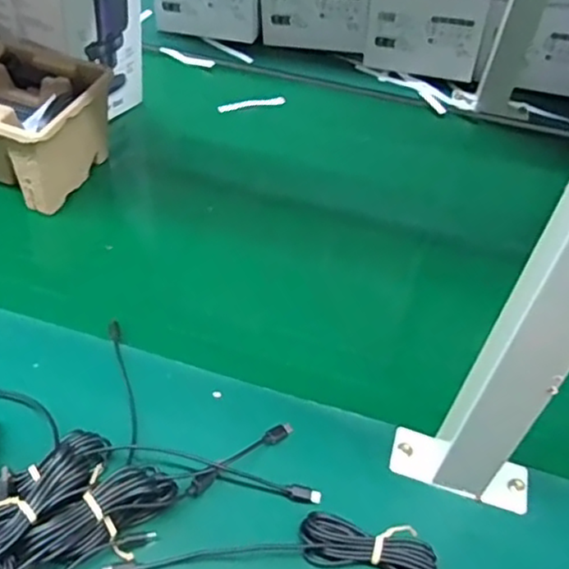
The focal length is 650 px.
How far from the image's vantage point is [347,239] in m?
0.73

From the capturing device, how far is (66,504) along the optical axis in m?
0.42

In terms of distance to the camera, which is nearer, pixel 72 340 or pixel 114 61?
pixel 72 340

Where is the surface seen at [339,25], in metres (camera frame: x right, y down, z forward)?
(0.073, -0.357, 0.898)

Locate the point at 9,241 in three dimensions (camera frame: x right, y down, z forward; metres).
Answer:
(-0.300, -0.046, 0.690)

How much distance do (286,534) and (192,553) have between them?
6.6cm

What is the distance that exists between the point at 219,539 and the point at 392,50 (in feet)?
2.25

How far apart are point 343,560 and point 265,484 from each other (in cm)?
7.3

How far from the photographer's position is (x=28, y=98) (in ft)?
2.21

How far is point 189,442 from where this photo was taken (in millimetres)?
492

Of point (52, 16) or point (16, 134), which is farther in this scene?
point (52, 16)

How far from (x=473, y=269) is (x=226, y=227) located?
274 mm

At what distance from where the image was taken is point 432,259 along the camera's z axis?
27.77 inches

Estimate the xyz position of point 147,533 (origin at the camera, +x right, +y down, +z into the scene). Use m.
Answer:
(-0.095, 0.170, 0.445)

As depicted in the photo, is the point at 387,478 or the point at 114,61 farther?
the point at 114,61

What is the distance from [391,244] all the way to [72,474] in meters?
0.42

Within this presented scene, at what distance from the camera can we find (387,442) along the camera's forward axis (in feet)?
1.71

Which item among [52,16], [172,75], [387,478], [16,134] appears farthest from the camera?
[172,75]

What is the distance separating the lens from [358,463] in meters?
0.51

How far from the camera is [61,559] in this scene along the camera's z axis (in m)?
0.43

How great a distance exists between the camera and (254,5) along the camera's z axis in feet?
2.94

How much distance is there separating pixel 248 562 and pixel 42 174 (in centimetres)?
40.9

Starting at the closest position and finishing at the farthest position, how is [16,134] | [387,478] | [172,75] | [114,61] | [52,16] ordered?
[387,478] < [16,134] < [52,16] < [114,61] < [172,75]
